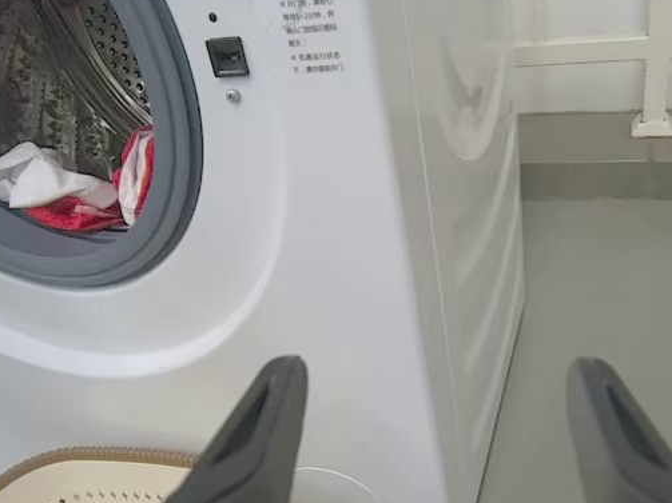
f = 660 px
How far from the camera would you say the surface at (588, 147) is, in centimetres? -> 105.1 cm
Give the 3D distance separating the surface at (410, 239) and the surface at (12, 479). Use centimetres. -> 43.5 cm
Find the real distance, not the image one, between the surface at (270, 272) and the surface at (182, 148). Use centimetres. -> 9.5 cm
